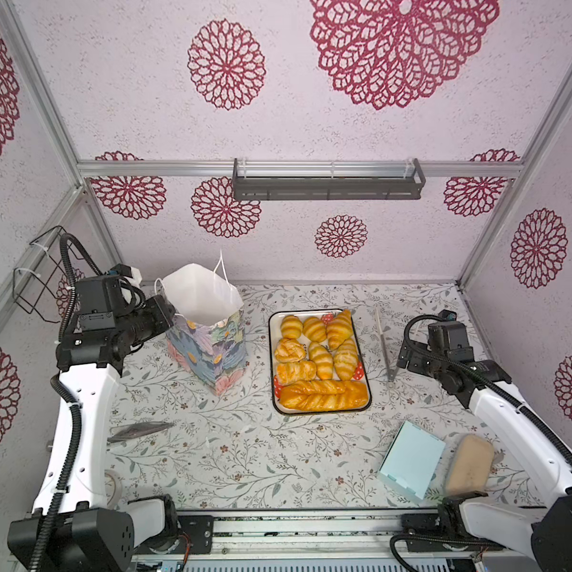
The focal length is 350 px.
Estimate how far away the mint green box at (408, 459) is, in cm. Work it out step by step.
Endpoints: (394, 489), (422, 429)
True size ~ 15.9 cm
Size in the image = sqrt((422 - 394)**2 + (489 - 429)**2) = 66 px
Distance from the camera = focal length * true size / size in the image = 350 * 15.9 / 66 = 84.3 cm
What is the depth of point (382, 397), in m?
0.969
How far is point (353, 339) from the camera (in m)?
1.074
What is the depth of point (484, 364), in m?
0.590
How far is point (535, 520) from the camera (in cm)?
50.2
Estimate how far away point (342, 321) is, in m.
1.076
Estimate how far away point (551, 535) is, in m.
0.428
